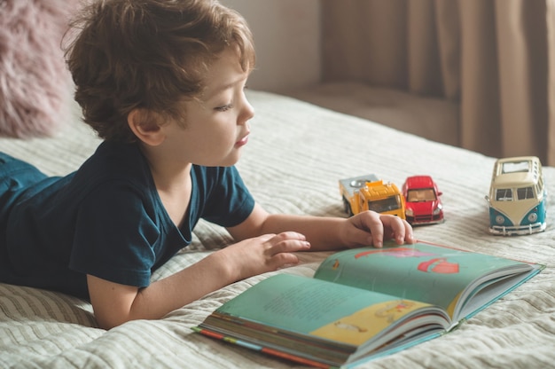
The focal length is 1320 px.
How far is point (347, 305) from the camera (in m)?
1.281
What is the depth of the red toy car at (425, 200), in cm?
156.7
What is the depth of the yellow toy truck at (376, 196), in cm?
153.6
